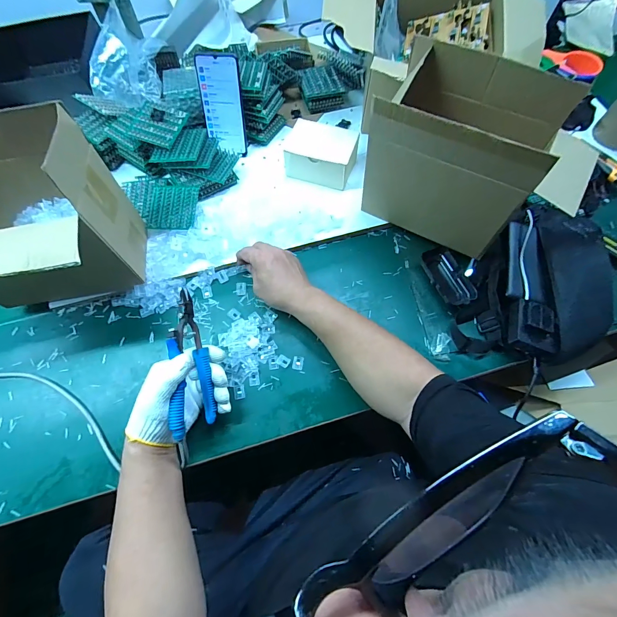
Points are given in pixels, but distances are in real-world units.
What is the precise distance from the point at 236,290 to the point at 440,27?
597 mm

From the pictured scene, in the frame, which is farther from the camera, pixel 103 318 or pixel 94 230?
pixel 103 318

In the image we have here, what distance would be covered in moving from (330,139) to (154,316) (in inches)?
17.63

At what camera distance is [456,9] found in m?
0.585

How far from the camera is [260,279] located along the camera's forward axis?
0.503 metres

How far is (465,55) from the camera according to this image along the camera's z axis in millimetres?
437

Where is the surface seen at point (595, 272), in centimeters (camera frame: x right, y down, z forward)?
(43.5, -5.5, 50.1)

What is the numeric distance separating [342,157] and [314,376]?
38.4 cm

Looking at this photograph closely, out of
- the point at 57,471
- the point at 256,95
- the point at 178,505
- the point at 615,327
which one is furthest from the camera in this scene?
the point at 256,95

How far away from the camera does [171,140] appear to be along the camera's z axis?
583 mm

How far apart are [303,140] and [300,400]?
1.537 ft

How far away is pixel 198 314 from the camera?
21.55 inches

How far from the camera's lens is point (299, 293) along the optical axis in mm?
486

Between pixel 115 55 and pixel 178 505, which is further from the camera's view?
pixel 115 55

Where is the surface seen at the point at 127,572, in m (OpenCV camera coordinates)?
(-0.191, 0.278, 0.349)

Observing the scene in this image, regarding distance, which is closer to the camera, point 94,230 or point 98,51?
point 94,230

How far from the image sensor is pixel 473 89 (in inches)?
17.87

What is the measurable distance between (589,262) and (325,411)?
0.475 meters

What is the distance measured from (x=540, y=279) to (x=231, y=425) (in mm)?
532

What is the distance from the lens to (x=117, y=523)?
1.249 ft

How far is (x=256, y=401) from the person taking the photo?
500 mm

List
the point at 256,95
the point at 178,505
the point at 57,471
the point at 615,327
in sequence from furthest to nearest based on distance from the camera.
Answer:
the point at 256,95 → the point at 615,327 → the point at 57,471 → the point at 178,505

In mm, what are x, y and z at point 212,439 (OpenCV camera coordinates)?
(-138, 187, 474)
